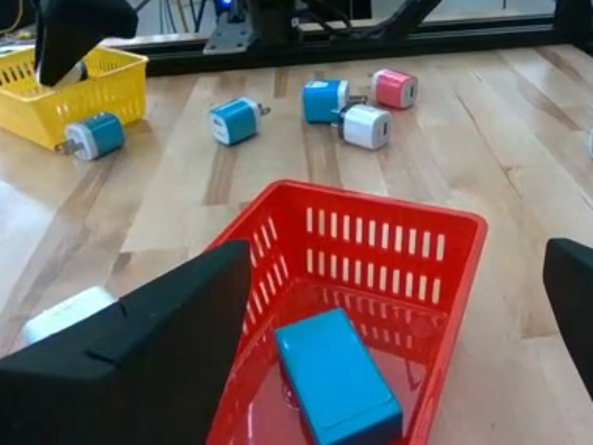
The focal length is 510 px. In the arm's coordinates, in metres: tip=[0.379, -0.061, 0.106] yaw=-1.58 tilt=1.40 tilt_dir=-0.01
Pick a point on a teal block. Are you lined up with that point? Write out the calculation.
Teal block: pixel (336, 375)
Where the gripper would land, going straight down: below the image
Error right in the image ≈ -0.022 m
Error up in the image ≈ 0.053 m
Image right, in the arm's axes = (cos(yaw), sin(yaw)) = (cos(-1.58), sin(-1.58)) = (-0.009, -1.000)
Image up, in the arm's axes = (-sin(yaw), cos(yaw)) = (1.000, -0.009)
Move = error right × image right + error up × image up = -0.022 × (-0.009, -1.000) + 0.053 × (1.000, -0.009) = (0.053, 0.022) m
Goal = tip + move = (0.379, -0.061) + (0.053, 0.022) = (0.432, -0.039) m
Distance to move = √(0.053² + 0.022²) = 0.057 m
Lined up (within 0.02 m)? 0.057 ≥ 0.02, so no
